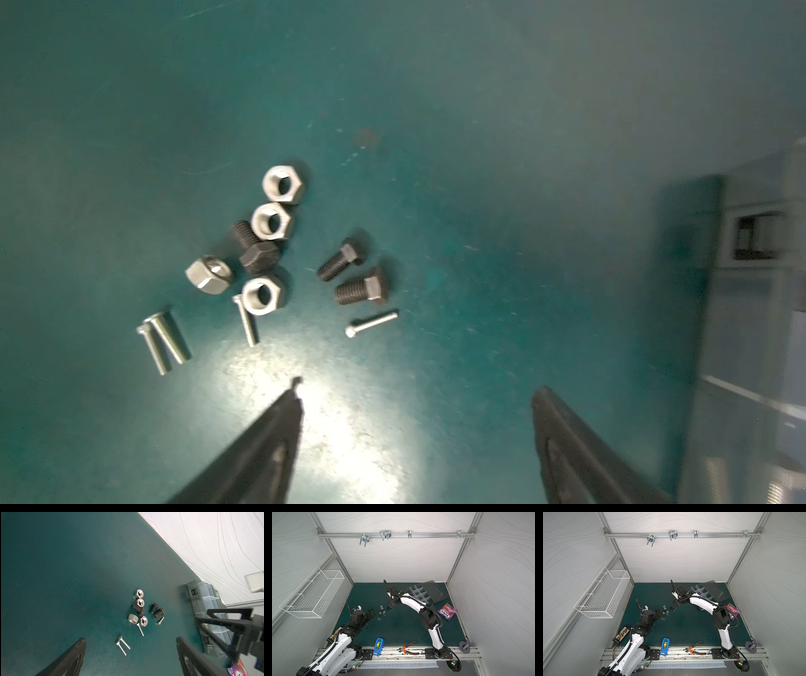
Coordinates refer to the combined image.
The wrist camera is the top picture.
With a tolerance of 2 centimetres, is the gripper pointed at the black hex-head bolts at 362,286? No.
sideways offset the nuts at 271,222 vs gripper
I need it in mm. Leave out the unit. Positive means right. -103
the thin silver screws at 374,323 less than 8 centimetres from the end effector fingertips No.
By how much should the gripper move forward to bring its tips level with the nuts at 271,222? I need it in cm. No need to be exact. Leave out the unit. 13
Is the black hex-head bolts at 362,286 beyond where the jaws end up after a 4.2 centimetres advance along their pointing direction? Yes.
